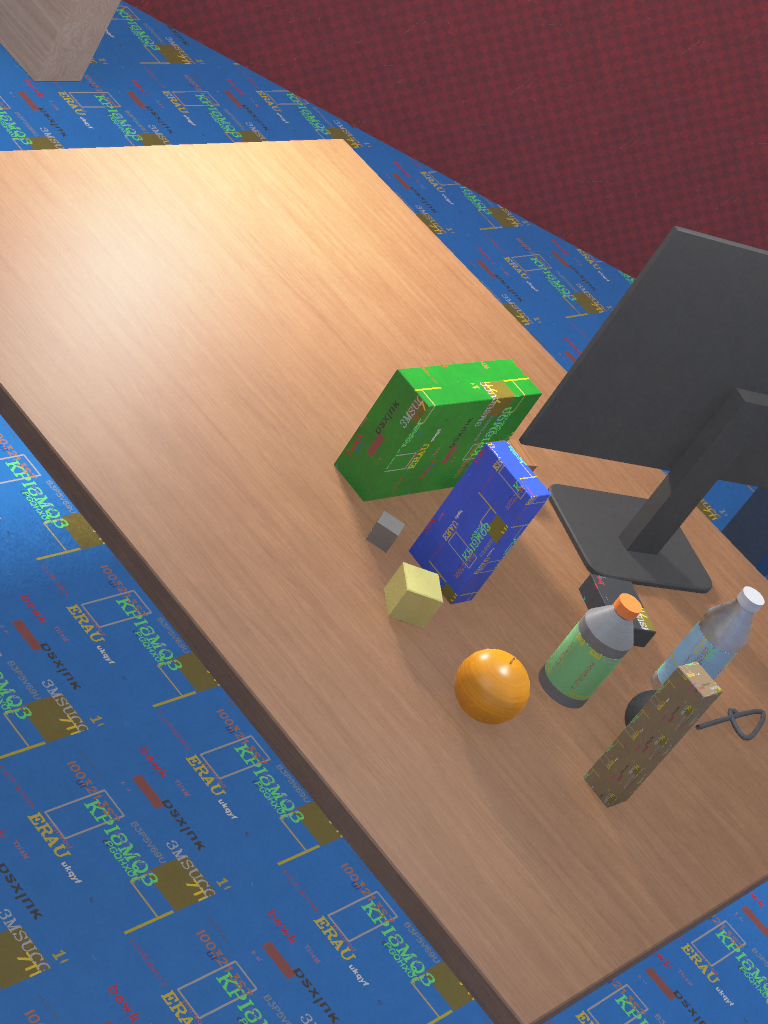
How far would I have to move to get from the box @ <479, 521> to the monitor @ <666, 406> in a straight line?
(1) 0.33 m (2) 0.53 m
1
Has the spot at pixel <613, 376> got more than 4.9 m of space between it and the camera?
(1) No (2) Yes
1
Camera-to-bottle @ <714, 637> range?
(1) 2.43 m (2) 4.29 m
1
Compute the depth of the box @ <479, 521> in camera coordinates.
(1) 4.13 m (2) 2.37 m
2
